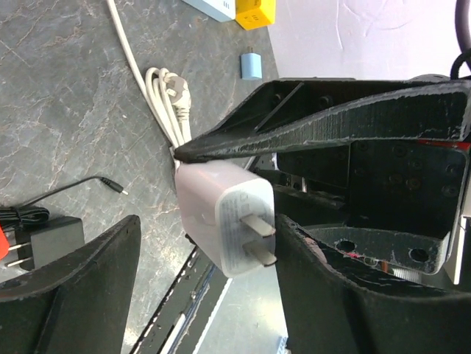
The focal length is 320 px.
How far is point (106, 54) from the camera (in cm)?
33.7
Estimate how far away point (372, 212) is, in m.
0.169
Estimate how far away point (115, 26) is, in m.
0.340
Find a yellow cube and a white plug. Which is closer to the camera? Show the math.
Yellow cube: at (248, 18), depth: about 55.4 cm
White plug: at (224, 195), depth: about 11.8 cm
Comparison: 11.8 < 55.4
Closer to the camera: white plug
